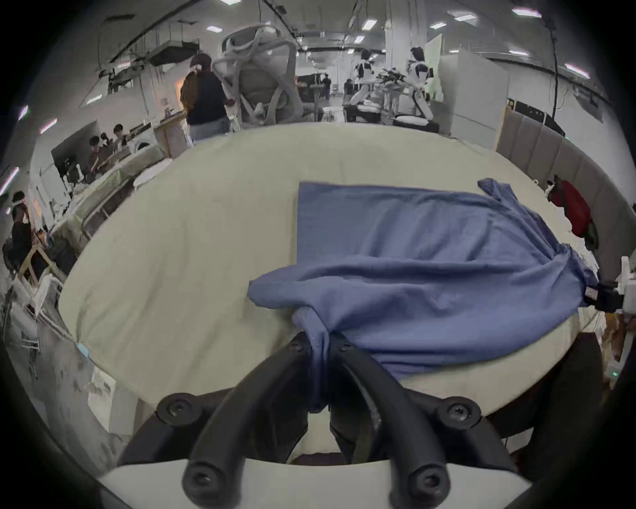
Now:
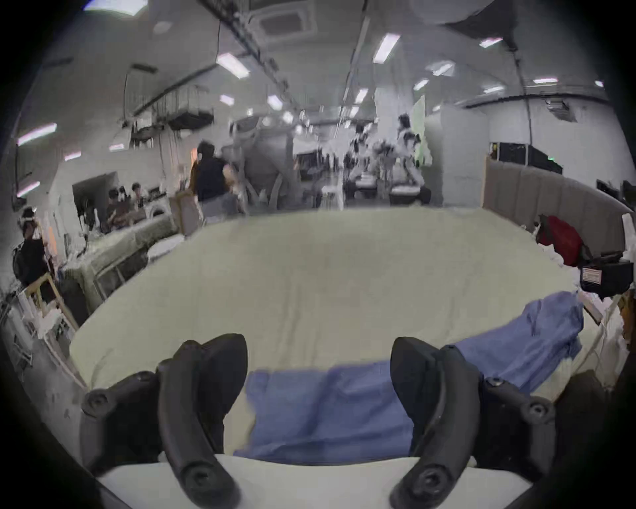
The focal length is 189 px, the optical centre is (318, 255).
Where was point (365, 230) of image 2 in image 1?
[378, 142]
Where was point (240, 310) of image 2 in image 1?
[241, 212]
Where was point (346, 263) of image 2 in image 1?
[363, 166]
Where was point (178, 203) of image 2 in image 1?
[164, 134]
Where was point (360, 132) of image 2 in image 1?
[365, 59]
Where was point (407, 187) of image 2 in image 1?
[414, 118]
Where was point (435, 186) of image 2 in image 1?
[443, 123]
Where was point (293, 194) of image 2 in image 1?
[292, 108]
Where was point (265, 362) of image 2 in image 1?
[279, 266]
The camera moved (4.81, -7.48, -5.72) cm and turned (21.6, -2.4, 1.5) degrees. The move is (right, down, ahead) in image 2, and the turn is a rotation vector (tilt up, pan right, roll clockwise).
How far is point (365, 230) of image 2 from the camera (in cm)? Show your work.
In image 1: (378, 142)
Lens distortion: too large to triangulate
Depth ≈ 74.7 cm
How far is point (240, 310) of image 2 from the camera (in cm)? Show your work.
In image 1: (241, 212)
Lens distortion: too large to triangulate
Depth ≈ 38.8 cm
